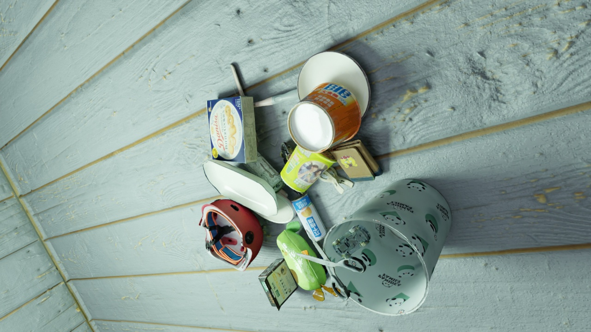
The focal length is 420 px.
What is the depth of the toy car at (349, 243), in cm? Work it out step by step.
Opposite edges: (335, 252), (367, 230)
Actual size across the line of sight ~ 7.5 cm
Size in pixels = sqrt((367 - 335)**2 + (252 - 230)**2) = 39 px
Distance = focal length * actual size / size in pixels = 420 * 7.5 / 39 = 80.8 cm
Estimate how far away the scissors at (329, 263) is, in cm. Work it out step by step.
Opposite edges: (307, 234), (366, 267)
Actual size across the line of sight ~ 14.4 cm
Size in pixels = sqrt((366 - 307)**2 + (267 - 234)**2) = 68 px
Distance = focal length * actual size / size in pixels = 420 * 14.4 / 68 = 88.9 cm
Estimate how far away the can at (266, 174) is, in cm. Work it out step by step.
Opposite edges: (247, 162), (278, 192)
Actual size across the line of sight ~ 12.3 cm
Size in pixels = sqrt((278 - 247)**2 + (192 - 162)**2) = 43 px
Distance = focal length * actual size / size in pixels = 420 * 12.3 / 43 = 120.1 cm
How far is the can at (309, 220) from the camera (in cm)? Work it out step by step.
Opposite edges: (299, 197), (320, 239)
Actual size across the line of sight ~ 13.5 cm
Size in pixels = sqrt((320 - 299)**2 + (239 - 197)**2) = 47 px
Distance = focal length * actual size / size in pixels = 420 * 13.5 / 47 = 120.6 cm
